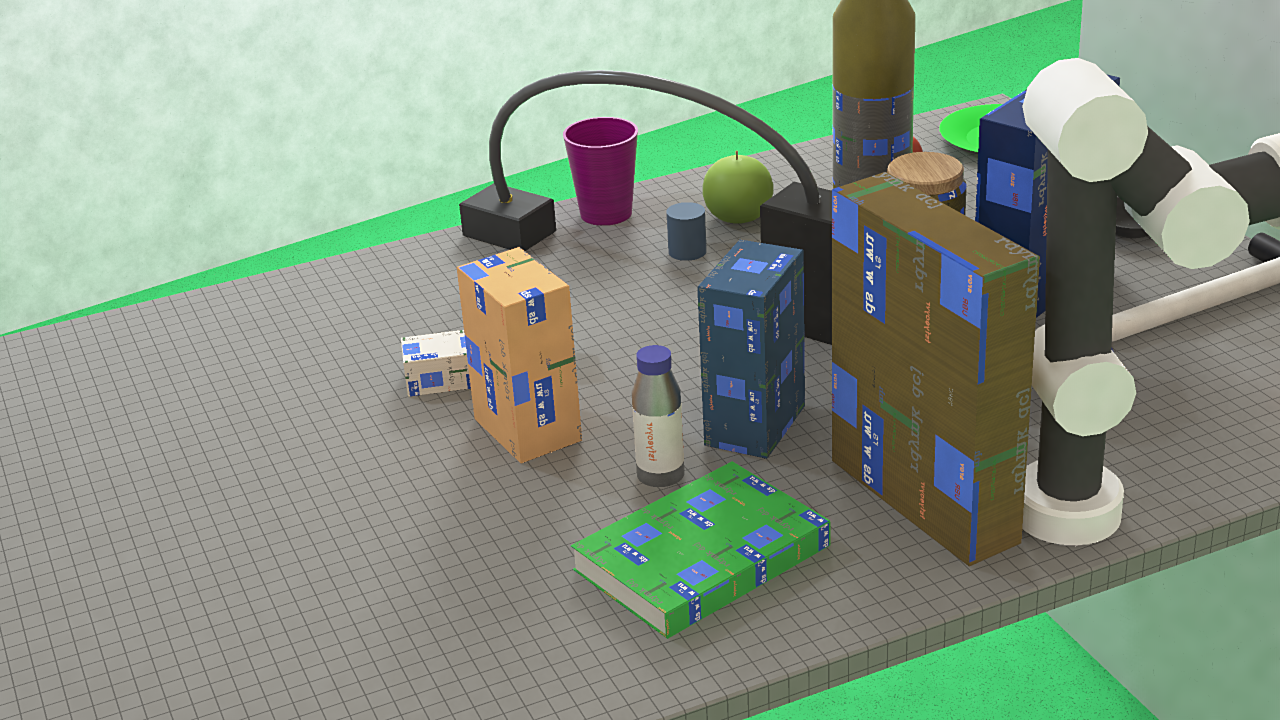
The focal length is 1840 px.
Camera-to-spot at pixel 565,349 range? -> Around 5.4 ft.
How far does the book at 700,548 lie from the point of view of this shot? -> Around 5.0 ft.
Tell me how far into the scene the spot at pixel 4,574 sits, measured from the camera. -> Around 5.2 ft.
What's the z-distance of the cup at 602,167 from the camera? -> Around 6.7 ft.
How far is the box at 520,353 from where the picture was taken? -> Around 5.3 ft.
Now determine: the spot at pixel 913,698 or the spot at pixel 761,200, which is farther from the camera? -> The spot at pixel 913,698.
